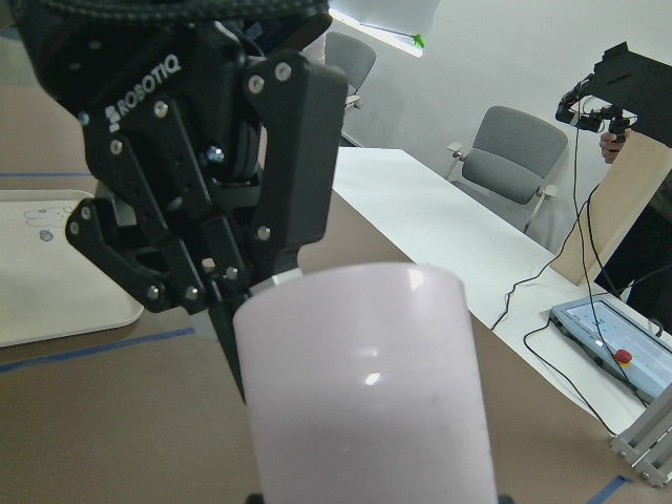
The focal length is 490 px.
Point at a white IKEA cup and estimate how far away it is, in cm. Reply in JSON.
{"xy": [360, 368], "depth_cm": 12.2}
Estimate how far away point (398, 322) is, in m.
0.127
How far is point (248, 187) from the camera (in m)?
0.186
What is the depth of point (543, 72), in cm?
263.0
